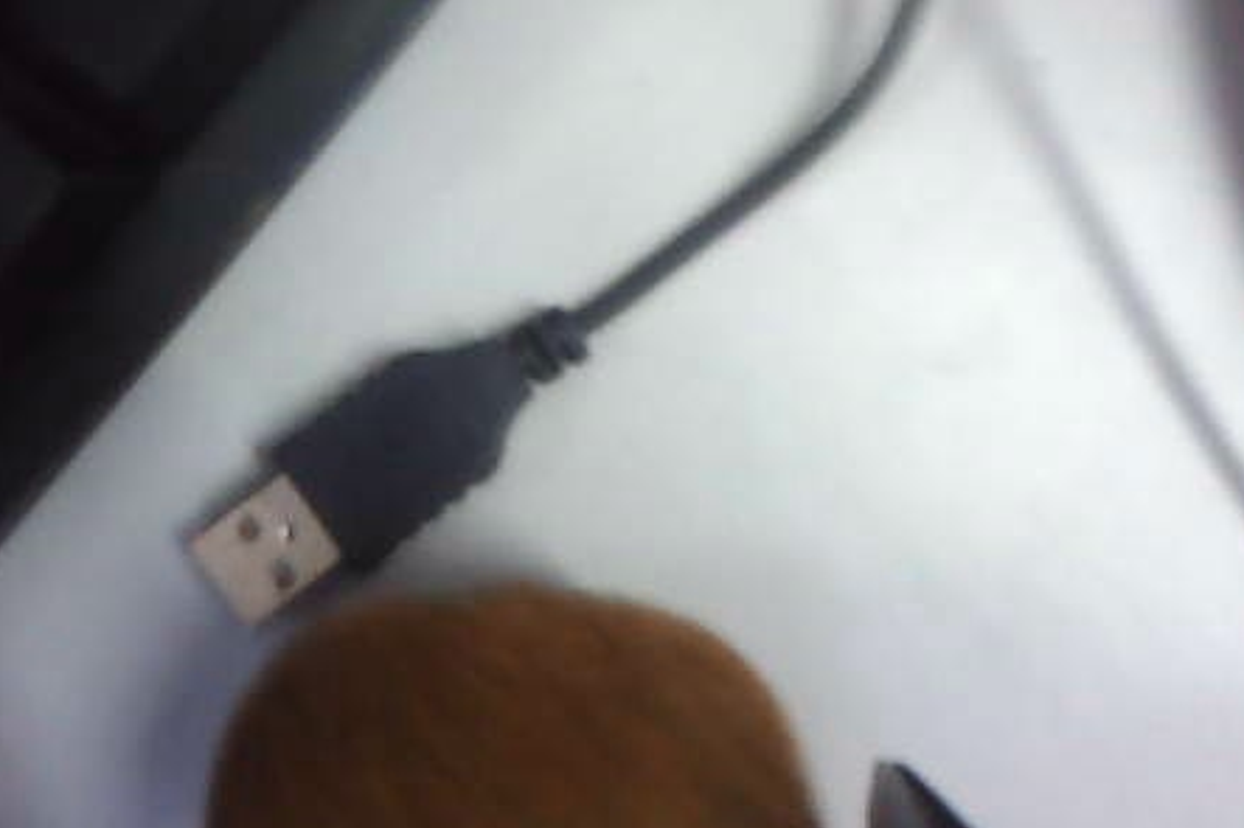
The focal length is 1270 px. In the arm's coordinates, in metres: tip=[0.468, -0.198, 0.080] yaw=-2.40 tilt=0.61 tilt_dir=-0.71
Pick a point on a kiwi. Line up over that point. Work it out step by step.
Kiwi: at (515, 776)
Going straight down, the gripper lands at: (397, 740)
Gap right in the picture ≈ 0.009 m
Gap up in the picture ≈ -0.002 m
Picture right, in the arm's axes = (cos(yaw), sin(yaw)) = (cos(-2.40), sin(-2.40)) = (-0.737, -0.675)
Picture up, in the arm's axes = (-sin(yaw), cos(yaw)) = (0.675, -0.737)
Move = gap right × picture right + gap up × picture up = 0.009 × (-0.737, -0.675) + (-0.002) × (0.675, -0.737) = (-0.008, -0.005) m
Target = tip + move = (0.468, -0.198) + (-0.008, -0.005) = (0.460, -0.203) m
Distance to move = √((-0.008)² + (-0.005)²) = 0.009 m
Lined up already (within 0.02 m)? 0.009 < 0.02, so yes
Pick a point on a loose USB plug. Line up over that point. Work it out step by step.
Loose USB plug: at (335, 489)
Going straight down, the gripper lands at: (397, 740)
Gap right in the picture ≈ -0.011 m
Gap up in the picture ≈ 0.019 m
Picture right, in the arm's axes = (cos(yaw), sin(yaw)) = (cos(-2.40), sin(-2.40)) = (-0.737, -0.675)
Picture up, in the arm's axes = (-sin(yaw), cos(yaw)) = (0.675, -0.737)
Move = gap right × picture right + gap up × picture up = -0.011 × (-0.737, -0.675) + 0.019 × (0.675, -0.737) = (0.021, -0.007) m
Target = tip + move = (0.468, -0.198) + (0.021, -0.007) = (0.489, -0.205) m
Distance to move = √(0.021² + (-0.007)²) = 0.022 m
Lined up already (within 0.02 m)? 0.022 ≥ 0.02, so no
